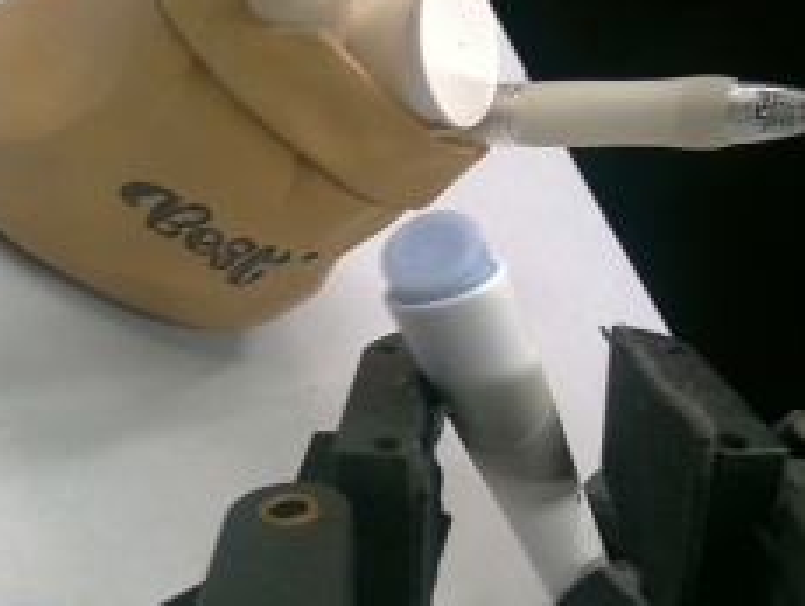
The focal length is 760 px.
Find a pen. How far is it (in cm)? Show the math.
Location: (698, 110)
Opposite edges: (652, 82), (652, 145)
Apparent size = 145 − 82 = 63 px
Real size ≈ 1.0 cm
Depth = focal length × real size / apparent size = 760 × 1.0 / 63 = 12.1 cm
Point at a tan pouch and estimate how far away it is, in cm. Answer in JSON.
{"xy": [190, 152], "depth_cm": 13.1}
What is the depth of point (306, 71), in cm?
12.2
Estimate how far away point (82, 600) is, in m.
0.130
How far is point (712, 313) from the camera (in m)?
1.087
